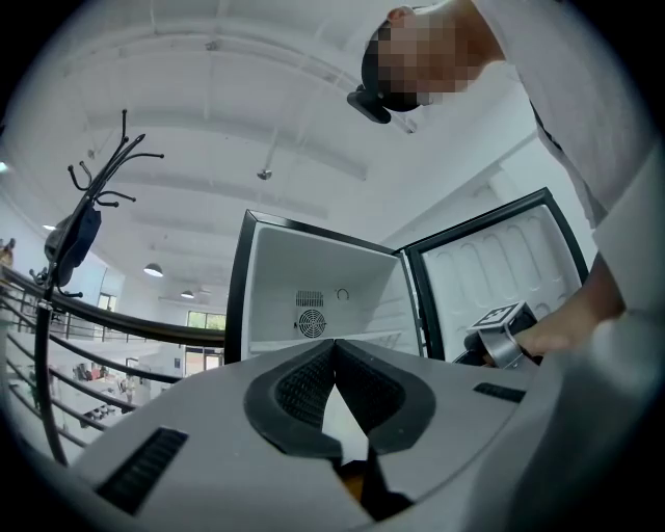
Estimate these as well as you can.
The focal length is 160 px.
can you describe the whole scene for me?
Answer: a small fridge with a black frame and white interior stands open in front of a gripper, and a person in a white top and dark cap leans over from the right. on the left there's a coat rack with a dark cap hanging on it next to a curved black railing. behind that is a bright, white room with a high ceiling and hanging lamps.
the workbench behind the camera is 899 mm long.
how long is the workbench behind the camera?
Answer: 899 mm
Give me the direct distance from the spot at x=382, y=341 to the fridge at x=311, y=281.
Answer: 0.30 meters
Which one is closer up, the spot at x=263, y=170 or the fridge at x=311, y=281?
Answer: the fridge at x=311, y=281
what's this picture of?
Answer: a fisheye view past a pair of black gripper fingers toward an open fridge, with a person leaning in from the right.
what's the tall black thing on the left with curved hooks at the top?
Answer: it's a coat rack.
